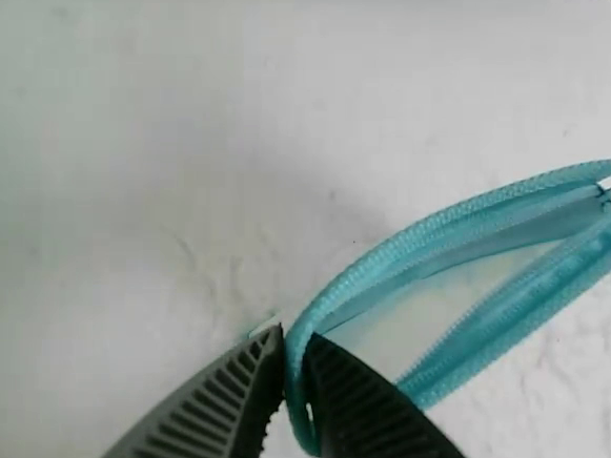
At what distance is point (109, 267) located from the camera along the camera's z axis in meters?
0.314

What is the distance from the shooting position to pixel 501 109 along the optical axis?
0.344m

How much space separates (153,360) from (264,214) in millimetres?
118

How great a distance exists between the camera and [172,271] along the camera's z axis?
31.4cm

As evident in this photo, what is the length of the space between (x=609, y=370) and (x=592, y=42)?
239mm

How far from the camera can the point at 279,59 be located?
1.156 feet

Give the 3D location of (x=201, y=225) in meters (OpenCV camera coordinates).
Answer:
(-0.070, -0.002, 0.322)

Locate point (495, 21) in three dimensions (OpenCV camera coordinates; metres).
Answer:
(0.143, -0.156, 0.362)

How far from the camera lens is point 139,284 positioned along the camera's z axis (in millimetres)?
312

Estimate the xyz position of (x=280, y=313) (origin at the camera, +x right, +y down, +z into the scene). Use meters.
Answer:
(-0.016, 0.055, 0.307)

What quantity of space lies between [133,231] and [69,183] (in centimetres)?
5.6

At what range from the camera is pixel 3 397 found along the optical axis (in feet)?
0.964

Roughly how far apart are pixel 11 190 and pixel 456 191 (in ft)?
1.000

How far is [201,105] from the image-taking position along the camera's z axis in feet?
1.125

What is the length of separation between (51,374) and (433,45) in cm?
34.6

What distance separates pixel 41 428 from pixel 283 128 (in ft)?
0.811

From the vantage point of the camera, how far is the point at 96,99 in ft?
1.127

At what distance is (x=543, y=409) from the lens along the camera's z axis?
0.295 m
